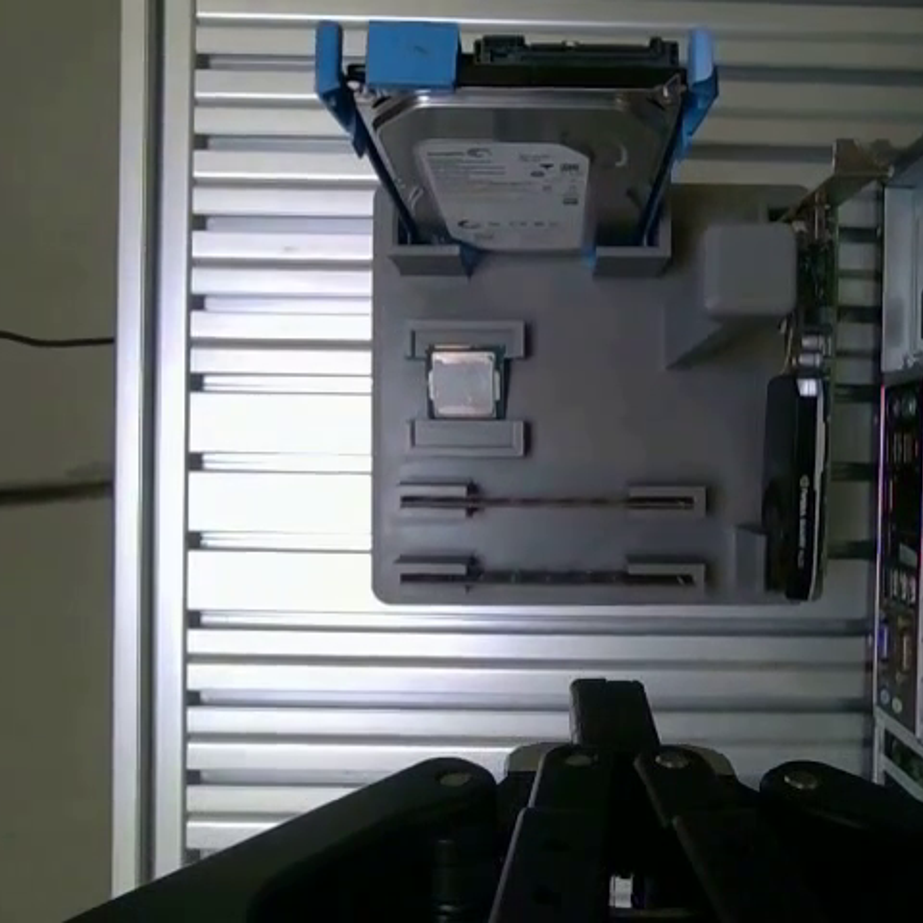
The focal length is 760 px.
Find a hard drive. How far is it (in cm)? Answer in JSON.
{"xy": [508, 145], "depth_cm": 25.1}
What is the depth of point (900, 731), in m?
0.345
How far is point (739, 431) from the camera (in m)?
0.371
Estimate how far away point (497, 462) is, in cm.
37.1
